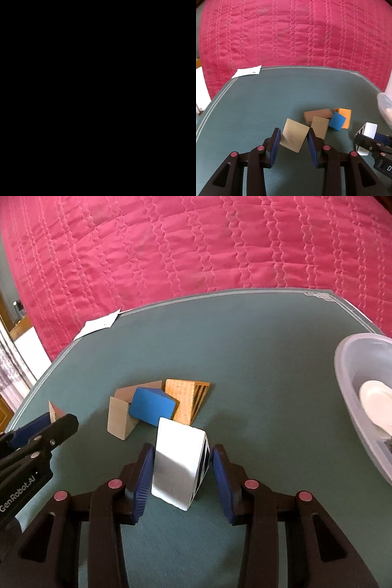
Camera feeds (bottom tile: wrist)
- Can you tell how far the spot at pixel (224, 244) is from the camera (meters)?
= 0.369
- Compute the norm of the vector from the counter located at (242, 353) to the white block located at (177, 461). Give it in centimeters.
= 16.8
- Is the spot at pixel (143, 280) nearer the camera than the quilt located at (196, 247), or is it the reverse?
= quilt located at (196, 247)
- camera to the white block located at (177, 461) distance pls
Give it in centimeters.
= 10.5
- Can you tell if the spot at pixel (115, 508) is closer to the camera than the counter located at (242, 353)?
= yes
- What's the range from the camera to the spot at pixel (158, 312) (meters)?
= 0.416
